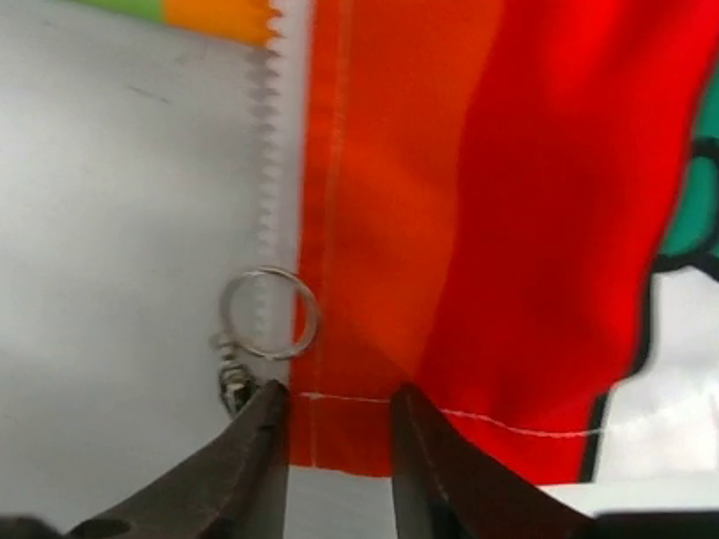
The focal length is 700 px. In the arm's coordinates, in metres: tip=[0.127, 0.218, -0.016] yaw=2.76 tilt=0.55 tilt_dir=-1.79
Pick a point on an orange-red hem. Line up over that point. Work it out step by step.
Orange-red hem: at (364, 425)
Where the gripper would land: (338, 400)
Gap right in the picture ≈ 0.006 m
Gap up in the picture ≈ -0.003 m
Picture right, in the arm's axes = (cos(yaw), sin(yaw)) = (cos(2.76), sin(2.76)) = (-0.928, 0.372)
Picture up, in the arm's axes = (-sin(yaw), cos(yaw)) = (-0.372, -0.928)
Move = gap right × picture right + gap up × picture up = 0.006 × (-0.928, 0.372) + (-0.003) × (-0.372, -0.928) = (-0.004, 0.005) m
Goal = tip + move = (0.127, 0.218) + (-0.004, 0.005) = (0.123, 0.223) m
Distance to move = √((-0.004)² + 0.005²) = 0.006 m
Lined up to begin with (within 0.02 m)? 0.006 < 0.02, so yes
